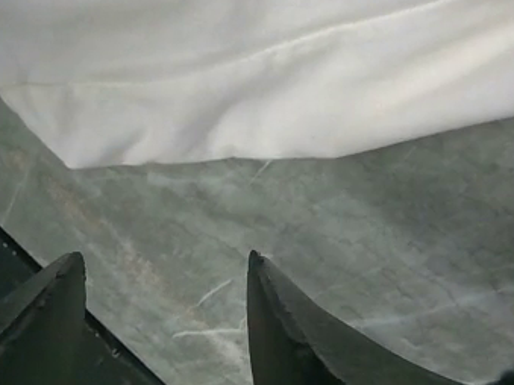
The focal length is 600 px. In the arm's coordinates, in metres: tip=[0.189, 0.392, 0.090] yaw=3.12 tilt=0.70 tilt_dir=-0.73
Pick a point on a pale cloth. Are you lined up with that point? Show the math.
Pale cloth: at (164, 11)
Going straight down, the gripper lands at: (288, 169)
Gap right in the image ≈ -0.026 m
Gap up in the image ≈ 0.055 m
Image right, in the arm's axes = (cos(yaw), sin(yaw)) = (cos(3.12), sin(3.12)) = (-1.000, 0.022)
Image up, in the arm's axes = (-sin(yaw), cos(yaw)) = (-0.022, -1.000)
Move = gap right × image right + gap up × image up = -0.026 × (-1.000, 0.022) + 0.055 × (-0.022, -1.000) = (0.025, -0.056) m
Target = tip + move = (0.189, 0.392) + (0.025, -0.056) = (0.214, 0.336) m
Distance to move = √(0.025² + (-0.056)²) = 0.061 m
Lined up (within 0.02 m)? 0.061 ≥ 0.02, so no
